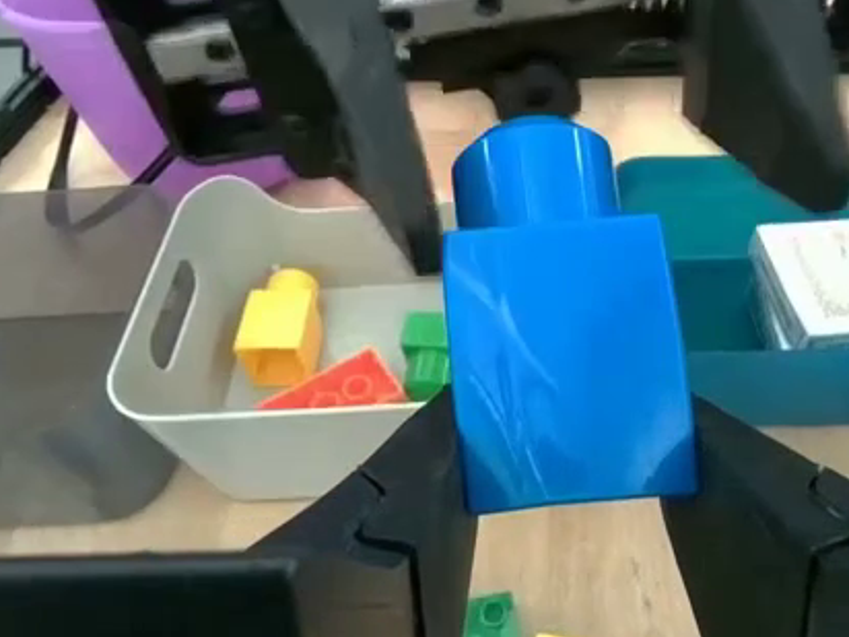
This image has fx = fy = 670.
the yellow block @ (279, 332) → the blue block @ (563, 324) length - 9.9 inches
